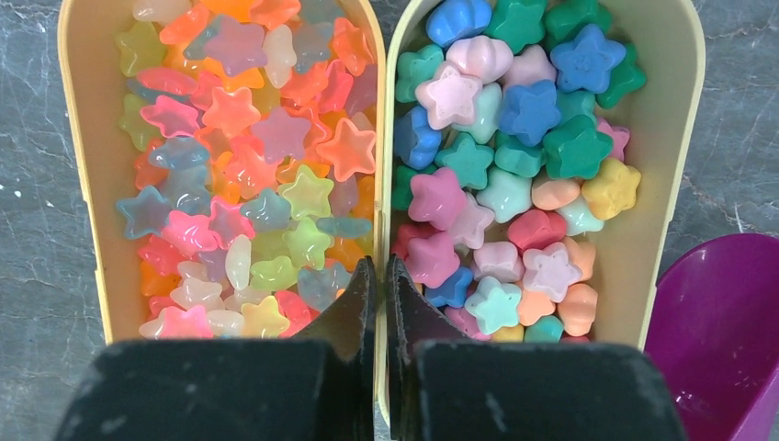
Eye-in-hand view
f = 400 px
gap fingertips the purple scoop	13.4 cm
